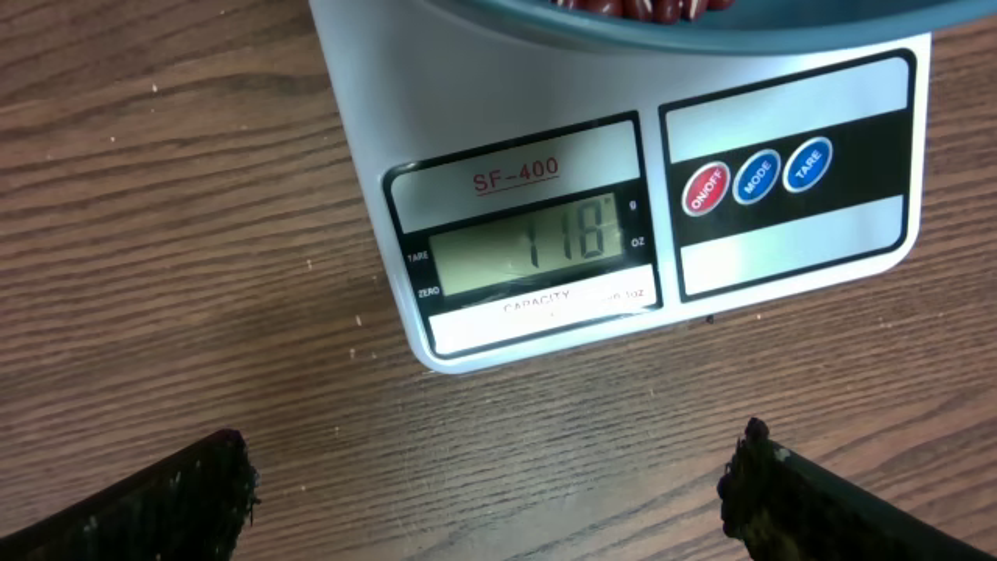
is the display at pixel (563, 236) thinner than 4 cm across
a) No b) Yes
b) Yes

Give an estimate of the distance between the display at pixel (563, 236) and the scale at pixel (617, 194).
1.8 cm

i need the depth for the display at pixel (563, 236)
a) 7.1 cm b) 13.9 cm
b) 13.9 cm

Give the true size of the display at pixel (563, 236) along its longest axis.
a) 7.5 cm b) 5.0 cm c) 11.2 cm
b) 5.0 cm

